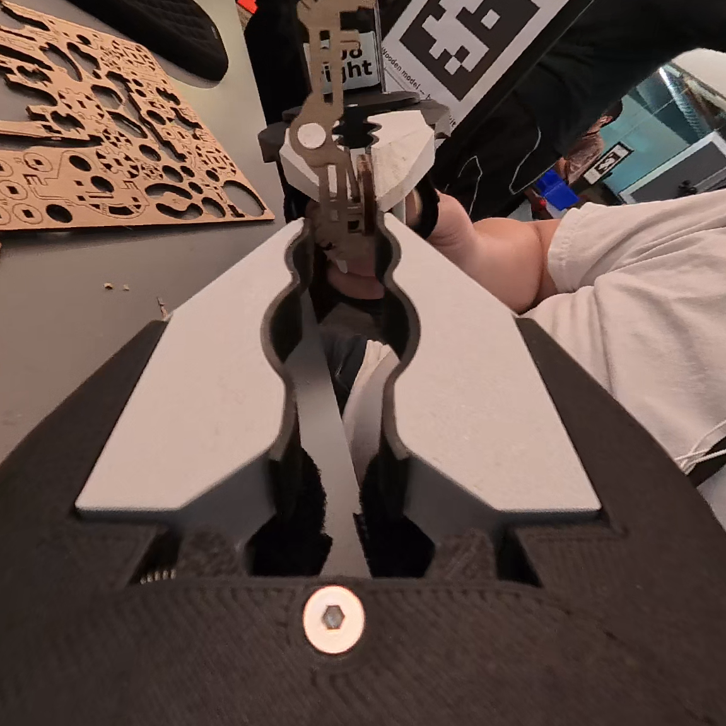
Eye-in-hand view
Along the camera's viewing axis, the spot at [230, 334] is 92 millimeters out.
Of the spot at [103, 410] and the punched-out plywood sheet near [38, 119], the more remote from the camera is the punched-out plywood sheet near [38, 119].
Between the spot at [230, 334] and the punched-out plywood sheet near [38, 119], the distance is 210 millimeters.
